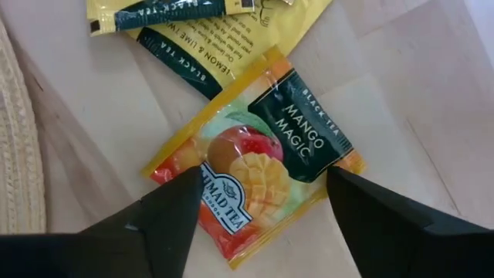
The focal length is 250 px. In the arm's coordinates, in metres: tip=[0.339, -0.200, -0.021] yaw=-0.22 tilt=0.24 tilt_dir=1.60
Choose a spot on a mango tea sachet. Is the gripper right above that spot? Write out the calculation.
Mango tea sachet: at (258, 174)
Where the gripper would land: (270, 180)
Gap right in the picture ~ -0.005 m
Gap up in the picture ~ 0.008 m
Picture right, in the arm's axes = (cos(yaw), sin(yaw)) = (cos(-0.22), sin(-0.22)) = (0.976, -0.218)
Picture up, in the arm's axes = (-sin(yaw), cos(yaw)) = (0.218, 0.976)
Move = gap right * picture right + gap up * picture up = -0.005 * (0.976, -0.218) + 0.008 * (0.218, 0.976) = (-0.003, 0.009) m
Target = tip + move = (0.339, -0.200) + (-0.003, 0.009) = (0.336, -0.191) m
Distance to move = sqrt((-0.003)**2 + 0.009**2) = 0.009 m
Lined up (within 0.02 m)? 0.009 < 0.02, so yes
